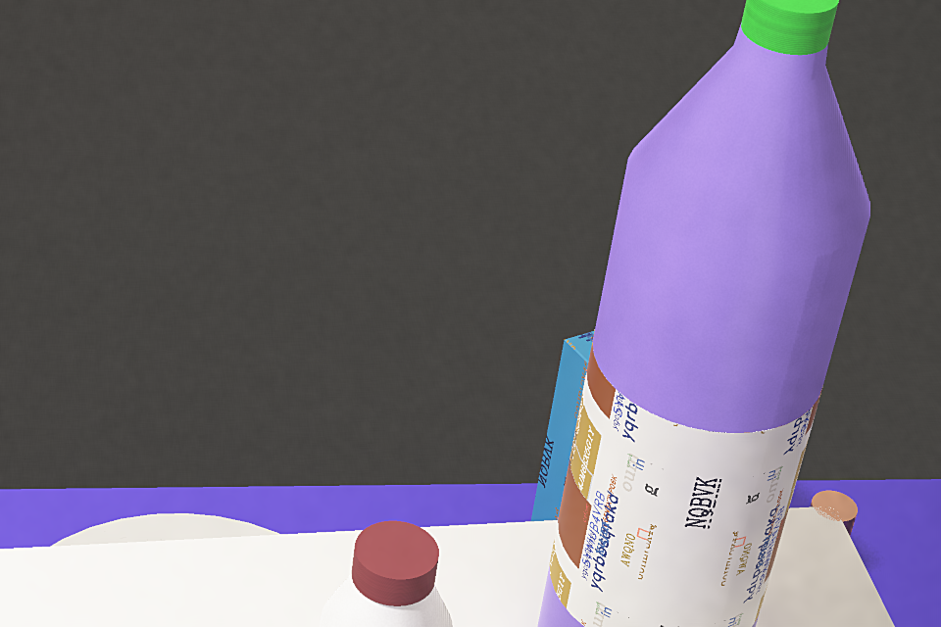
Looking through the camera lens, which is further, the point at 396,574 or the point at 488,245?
the point at 488,245

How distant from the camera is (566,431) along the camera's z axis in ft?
3.693

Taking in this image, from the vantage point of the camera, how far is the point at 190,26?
292.5 centimetres

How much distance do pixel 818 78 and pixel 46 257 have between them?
1844mm

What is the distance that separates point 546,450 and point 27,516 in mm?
301

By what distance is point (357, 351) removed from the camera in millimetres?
2387

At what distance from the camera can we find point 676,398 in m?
0.762

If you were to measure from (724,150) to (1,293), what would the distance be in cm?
178.5

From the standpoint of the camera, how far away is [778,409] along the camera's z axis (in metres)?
0.767

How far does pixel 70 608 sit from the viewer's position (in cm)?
87.2

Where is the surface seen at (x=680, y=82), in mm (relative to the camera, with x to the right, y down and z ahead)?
(293, -322, 2964)

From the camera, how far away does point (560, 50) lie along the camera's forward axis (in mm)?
2997

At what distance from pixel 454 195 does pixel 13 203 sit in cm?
54.1

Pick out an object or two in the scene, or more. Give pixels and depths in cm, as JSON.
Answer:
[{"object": "bottle", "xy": [712, 338], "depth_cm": 74.3}]

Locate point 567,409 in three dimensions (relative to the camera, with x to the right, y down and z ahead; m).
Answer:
(0.051, 0.051, 1.120)

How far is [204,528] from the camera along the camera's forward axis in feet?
3.921

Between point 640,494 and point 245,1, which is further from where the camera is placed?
point 245,1

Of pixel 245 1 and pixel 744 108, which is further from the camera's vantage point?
pixel 245 1
